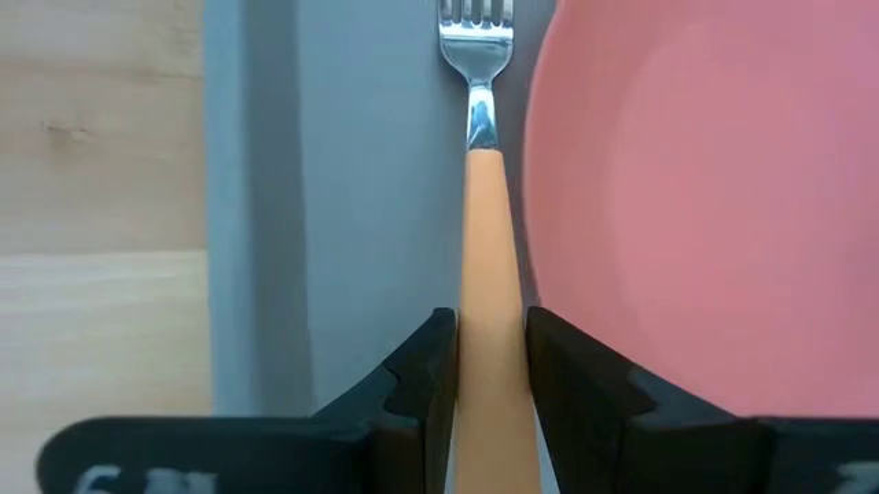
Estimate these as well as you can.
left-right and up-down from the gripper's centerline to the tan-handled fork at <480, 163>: 0.0 centimeters to the left, 3.6 centimeters up.
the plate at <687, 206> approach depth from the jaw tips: 6.9 centimeters.
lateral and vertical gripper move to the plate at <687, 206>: 8.3 centimeters to the right, 1.4 centimeters up.
